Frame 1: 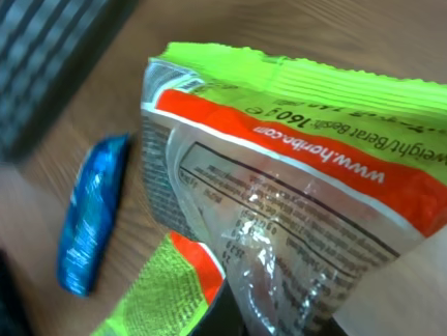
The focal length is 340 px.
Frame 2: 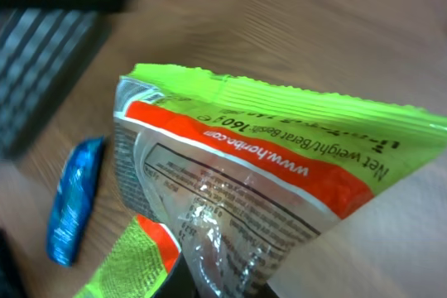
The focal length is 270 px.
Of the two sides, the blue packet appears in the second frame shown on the left.
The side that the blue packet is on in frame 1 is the left.
